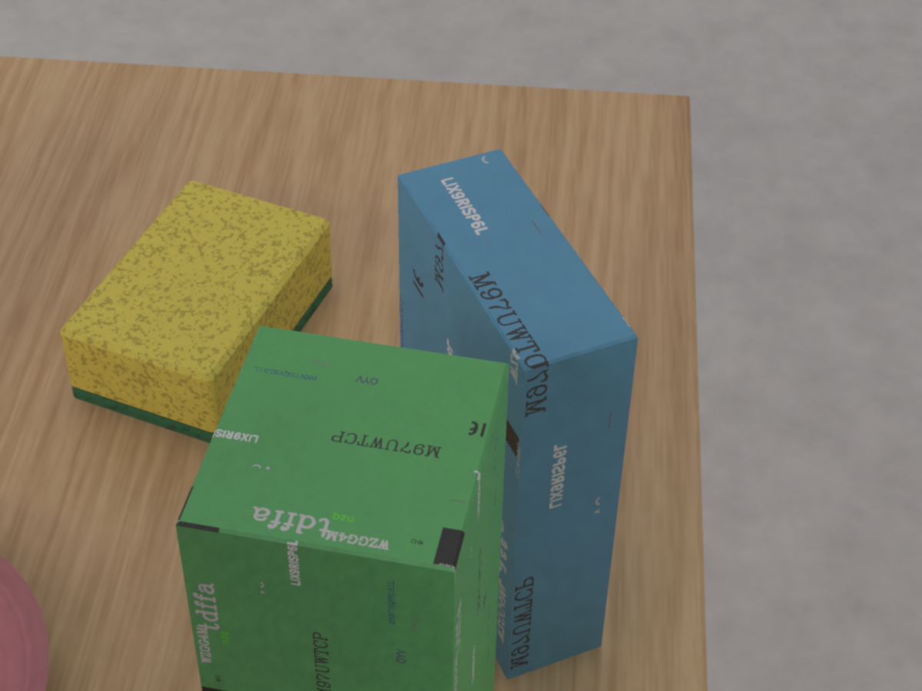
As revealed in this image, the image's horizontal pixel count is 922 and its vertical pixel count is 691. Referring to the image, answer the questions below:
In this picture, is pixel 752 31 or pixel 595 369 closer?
pixel 595 369

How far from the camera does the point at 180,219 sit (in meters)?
0.722

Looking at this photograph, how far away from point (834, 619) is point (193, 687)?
108.6 cm

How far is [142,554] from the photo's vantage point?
64.1cm

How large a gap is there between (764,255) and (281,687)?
1.563 metres

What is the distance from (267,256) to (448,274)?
18.6 centimetres

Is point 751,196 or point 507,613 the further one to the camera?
point 751,196

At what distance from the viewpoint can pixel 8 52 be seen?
2223 millimetres

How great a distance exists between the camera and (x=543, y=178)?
808 mm

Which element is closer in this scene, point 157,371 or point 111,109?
point 157,371

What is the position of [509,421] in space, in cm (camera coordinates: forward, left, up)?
(52.0, -1.5, -2.3)

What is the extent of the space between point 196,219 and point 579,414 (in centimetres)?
26.3

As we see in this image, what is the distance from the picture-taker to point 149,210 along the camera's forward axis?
0.787 m

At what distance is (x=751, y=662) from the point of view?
1.546 meters

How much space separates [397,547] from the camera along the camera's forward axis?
1.338 feet

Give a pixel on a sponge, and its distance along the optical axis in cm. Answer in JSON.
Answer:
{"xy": [195, 306], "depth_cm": 68.3}

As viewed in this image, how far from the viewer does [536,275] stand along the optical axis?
0.523 m

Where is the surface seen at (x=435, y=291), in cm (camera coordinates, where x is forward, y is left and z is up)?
(55.5, 0.8, 1.8)
